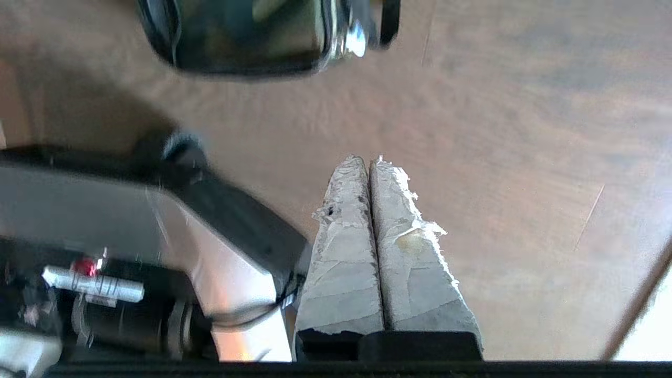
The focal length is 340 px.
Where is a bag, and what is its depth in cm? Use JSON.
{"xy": [218, 37], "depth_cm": 36.7}
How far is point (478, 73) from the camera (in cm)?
48.8
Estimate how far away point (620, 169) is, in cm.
50.9
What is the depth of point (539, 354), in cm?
65.7
